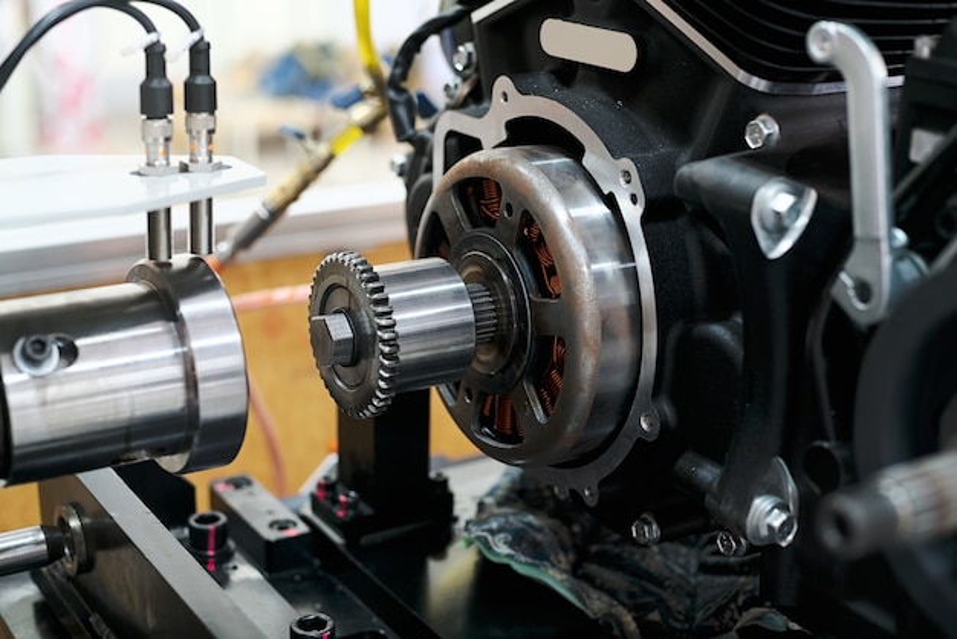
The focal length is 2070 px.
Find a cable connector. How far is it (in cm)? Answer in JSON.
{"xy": [156, 113], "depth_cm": 89.7}
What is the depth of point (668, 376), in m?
0.92
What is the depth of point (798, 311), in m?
0.85
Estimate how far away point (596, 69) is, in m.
0.95
